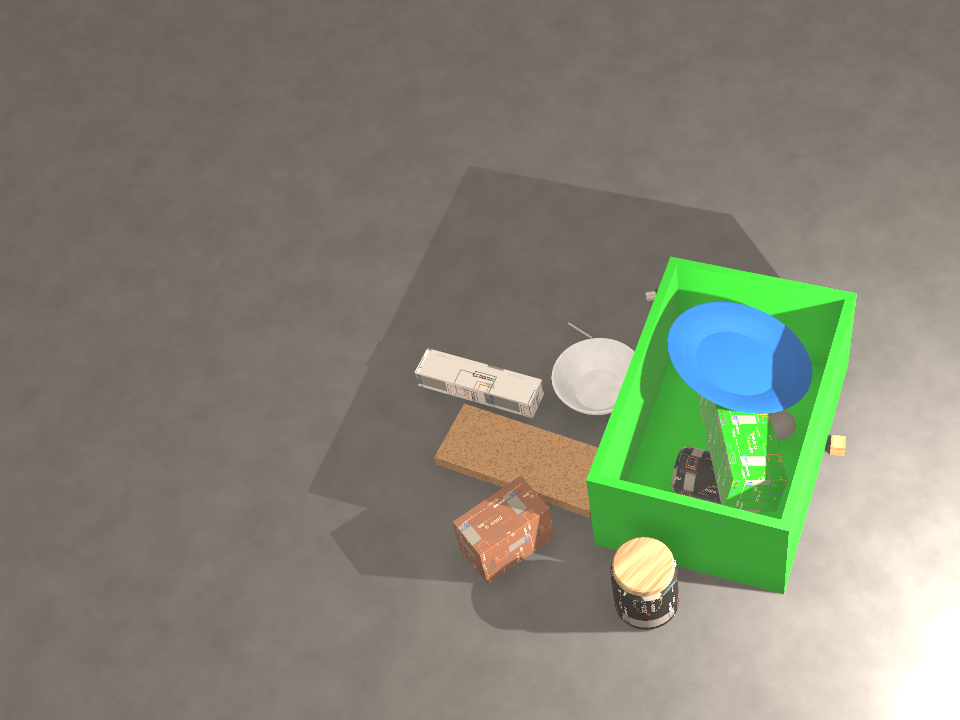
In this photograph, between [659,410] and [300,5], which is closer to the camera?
[659,410]

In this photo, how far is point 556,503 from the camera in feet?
6.651

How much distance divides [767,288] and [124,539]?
0.978 m

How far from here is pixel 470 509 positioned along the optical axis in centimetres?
195.7

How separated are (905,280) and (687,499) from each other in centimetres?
60.0

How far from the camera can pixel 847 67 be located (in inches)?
96.71

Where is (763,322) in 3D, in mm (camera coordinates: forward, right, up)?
(2022, 393, 52)

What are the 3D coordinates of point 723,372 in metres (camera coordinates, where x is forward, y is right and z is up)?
(1.959, 0.327, -0.017)

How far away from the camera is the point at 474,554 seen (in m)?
1.941

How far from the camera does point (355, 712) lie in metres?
1.896

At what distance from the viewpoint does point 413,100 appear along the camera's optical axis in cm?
254.8

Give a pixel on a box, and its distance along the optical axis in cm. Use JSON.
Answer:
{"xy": [480, 382], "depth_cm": 213.0}

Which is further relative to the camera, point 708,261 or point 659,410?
point 708,261

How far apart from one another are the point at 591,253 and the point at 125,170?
846mm

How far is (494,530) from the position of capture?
1933mm

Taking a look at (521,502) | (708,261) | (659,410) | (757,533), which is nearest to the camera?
(757,533)

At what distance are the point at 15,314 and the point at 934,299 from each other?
4.743ft

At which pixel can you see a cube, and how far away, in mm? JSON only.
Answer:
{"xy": [837, 445], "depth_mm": 2010}

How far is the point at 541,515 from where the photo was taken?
194.1 cm
